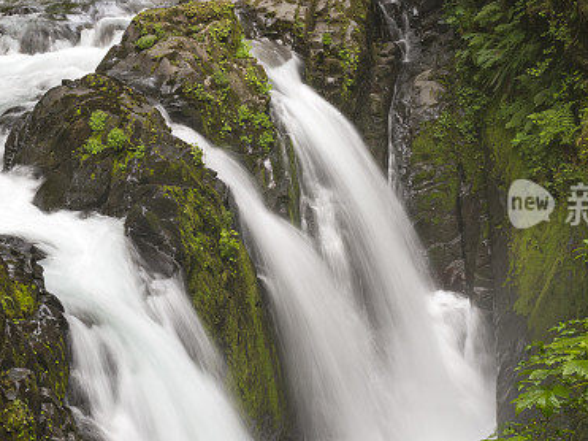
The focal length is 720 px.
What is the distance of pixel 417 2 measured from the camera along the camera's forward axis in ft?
43.7

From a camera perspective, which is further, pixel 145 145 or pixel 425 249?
pixel 425 249

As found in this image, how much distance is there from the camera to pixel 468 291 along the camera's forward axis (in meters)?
11.0

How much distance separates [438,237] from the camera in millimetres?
11442

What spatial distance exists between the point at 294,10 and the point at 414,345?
559cm

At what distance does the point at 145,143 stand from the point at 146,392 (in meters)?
2.89

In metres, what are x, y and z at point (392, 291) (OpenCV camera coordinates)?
(1.37, 0.99, 10.42)

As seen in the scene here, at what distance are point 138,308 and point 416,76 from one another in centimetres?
765

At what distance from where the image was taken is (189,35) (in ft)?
31.8

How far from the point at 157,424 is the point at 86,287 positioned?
1.39 meters

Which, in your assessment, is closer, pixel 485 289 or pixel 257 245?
pixel 257 245

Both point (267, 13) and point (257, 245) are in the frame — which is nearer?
point (257, 245)

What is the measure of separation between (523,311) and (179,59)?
5.30 meters

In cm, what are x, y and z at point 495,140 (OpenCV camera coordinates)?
(300, -121, 1115)

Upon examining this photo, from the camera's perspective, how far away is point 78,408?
569 cm

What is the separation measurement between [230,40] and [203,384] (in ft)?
16.9

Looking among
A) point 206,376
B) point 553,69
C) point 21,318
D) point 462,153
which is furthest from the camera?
point 462,153

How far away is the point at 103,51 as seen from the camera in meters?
10.4

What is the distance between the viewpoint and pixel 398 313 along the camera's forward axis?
10309 millimetres

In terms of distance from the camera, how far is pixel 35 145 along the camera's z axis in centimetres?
793

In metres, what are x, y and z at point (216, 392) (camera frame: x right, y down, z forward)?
(-0.76, 1.66, 6.94)

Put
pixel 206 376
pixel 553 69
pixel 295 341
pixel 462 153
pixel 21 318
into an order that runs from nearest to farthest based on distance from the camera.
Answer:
1. pixel 21 318
2. pixel 206 376
3. pixel 295 341
4. pixel 553 69
5. pixel 462 153

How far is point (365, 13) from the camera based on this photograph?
39.9 ft
